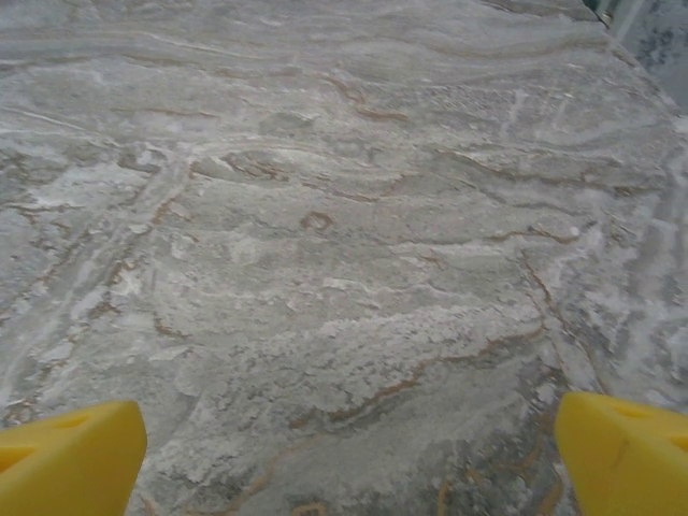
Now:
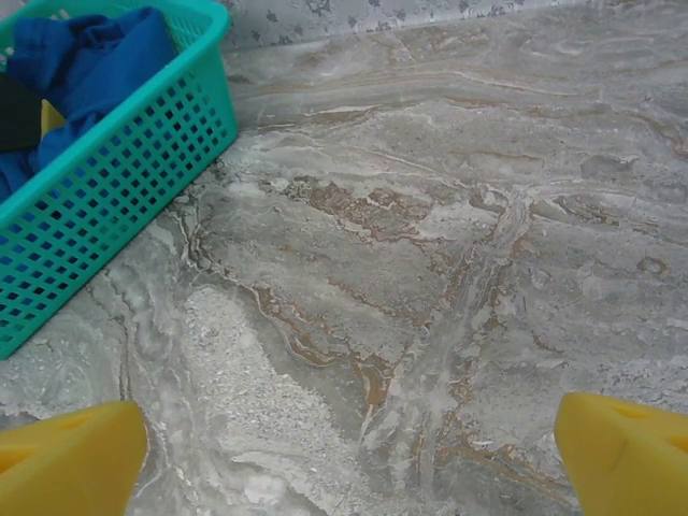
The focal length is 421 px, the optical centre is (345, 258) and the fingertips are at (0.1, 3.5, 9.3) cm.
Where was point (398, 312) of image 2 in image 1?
out of view
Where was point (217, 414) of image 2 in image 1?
out of view
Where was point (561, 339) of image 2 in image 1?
[191, 319]
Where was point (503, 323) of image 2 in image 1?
[118, 306]
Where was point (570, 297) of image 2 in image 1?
[214, 264]
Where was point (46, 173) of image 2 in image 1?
out of view
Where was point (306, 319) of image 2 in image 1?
out of view
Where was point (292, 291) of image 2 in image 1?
out of view
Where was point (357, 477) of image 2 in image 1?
out of view
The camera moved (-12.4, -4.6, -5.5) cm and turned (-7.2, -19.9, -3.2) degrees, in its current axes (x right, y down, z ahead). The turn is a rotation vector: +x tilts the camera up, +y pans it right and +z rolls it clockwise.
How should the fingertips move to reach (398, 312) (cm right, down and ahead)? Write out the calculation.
In image 1: out of view, so can't triangulate
Depth by eye ~ 27.0 cm
Right of the camera = (x - centre x) * depth / focal length = (398 - 345) * 27.0 / 421 = 3.4 cm
Down from the camera = (y - centre y) * depth / focal length = (312 - 258) * 27.0 / 421 = 3.5 cm
Offset = (right, down, depth) - fingertips = (3.4, 3.5, 27.0) - (0.1, 3.5, 9.3) = (3.3, 0.0, 17.7) cm
Between the fingers? no
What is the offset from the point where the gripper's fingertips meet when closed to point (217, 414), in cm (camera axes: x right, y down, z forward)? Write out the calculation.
In image 1: out of view, so can't triangulate
Depth by eye ~ 26.5 cm
Right of the camera = (x - centre x) * depth / focal length = (217 - 345) * 26.5 / 421 = -8.1 cm
Down from the camera = (y - centre y) * depth / focal length = (414 - 258) * 26.5 / 421 = 9.8 cm
Offset = (right, down, depth) - fingertips = (-8.1, 9.8, 26.5) - (0.1, 3.5, 9.3) = (-8.2, 6.3, 17.2) cm
Between the fingers? no
